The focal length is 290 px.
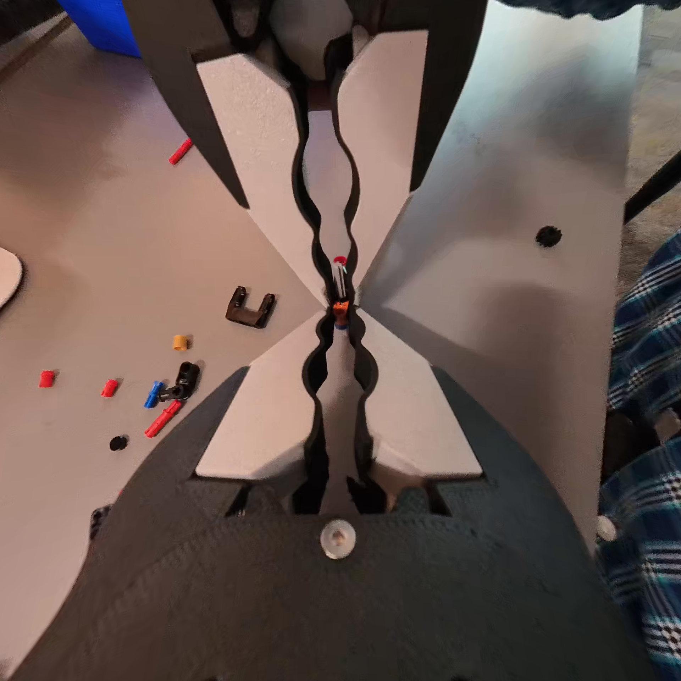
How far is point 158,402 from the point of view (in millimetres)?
167

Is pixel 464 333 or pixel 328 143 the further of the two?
pixel 328 143

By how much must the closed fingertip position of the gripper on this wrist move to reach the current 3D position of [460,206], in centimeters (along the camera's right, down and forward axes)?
(8.5, -8.0, 5.1)

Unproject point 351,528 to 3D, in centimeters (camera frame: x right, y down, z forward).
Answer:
(0.2, 3.3, 5.1)

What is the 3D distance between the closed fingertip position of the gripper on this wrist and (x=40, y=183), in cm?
28.9

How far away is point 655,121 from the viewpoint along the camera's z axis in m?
1.201

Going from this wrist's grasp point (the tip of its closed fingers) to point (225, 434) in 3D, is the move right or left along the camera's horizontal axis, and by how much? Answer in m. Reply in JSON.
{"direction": "left", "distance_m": 0.029}

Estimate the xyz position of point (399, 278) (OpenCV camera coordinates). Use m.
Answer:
(0.038, -0.041, 0.186)

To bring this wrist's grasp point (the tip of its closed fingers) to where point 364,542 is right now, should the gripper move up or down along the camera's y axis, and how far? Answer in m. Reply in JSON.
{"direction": "down", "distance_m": 0.050}

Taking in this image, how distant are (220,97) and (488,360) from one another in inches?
6.54

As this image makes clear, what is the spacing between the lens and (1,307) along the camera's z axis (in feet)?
0.646

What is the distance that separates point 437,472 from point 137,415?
0.173m

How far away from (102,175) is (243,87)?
238 mm

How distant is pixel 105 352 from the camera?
18.0cm

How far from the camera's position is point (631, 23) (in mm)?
259

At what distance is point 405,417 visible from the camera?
0.251ft

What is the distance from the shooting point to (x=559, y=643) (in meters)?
0.039

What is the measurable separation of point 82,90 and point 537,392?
18.50 inches

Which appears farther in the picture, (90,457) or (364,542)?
(90,457)

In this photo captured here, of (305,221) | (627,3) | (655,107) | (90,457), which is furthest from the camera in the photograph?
(655,107)

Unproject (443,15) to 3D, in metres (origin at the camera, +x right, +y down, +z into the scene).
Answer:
(0.026, -0.082, 0.072)

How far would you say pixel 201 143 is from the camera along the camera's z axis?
0.092 meters

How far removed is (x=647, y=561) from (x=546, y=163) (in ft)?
0.786

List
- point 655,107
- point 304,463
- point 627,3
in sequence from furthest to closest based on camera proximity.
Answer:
1. point 655,107
2. point 627,3
3. point 304,463

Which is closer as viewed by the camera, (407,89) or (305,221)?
(407,89)

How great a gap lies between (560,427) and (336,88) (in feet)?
0.585

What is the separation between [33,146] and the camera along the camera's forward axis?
0.255m
